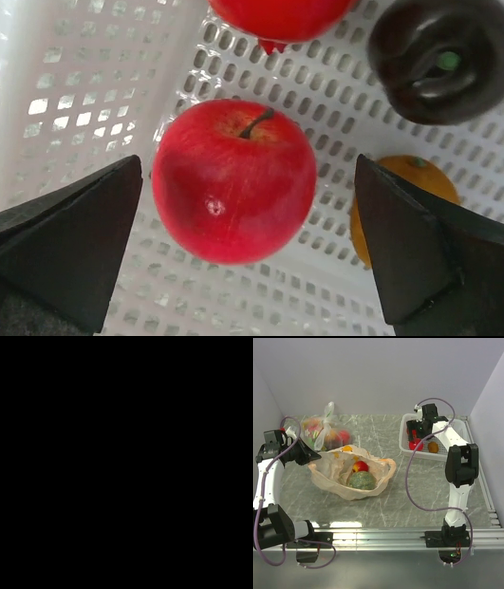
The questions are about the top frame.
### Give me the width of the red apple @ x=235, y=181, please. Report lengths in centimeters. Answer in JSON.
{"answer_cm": 7.3}

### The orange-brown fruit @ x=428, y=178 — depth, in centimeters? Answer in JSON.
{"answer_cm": 18.8}

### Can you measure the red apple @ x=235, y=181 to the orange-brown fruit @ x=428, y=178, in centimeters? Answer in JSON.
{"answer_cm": 10.4}

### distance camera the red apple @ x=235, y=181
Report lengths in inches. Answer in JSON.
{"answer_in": 5.8}

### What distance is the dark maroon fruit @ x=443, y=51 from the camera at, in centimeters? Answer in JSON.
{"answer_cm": 15.0}

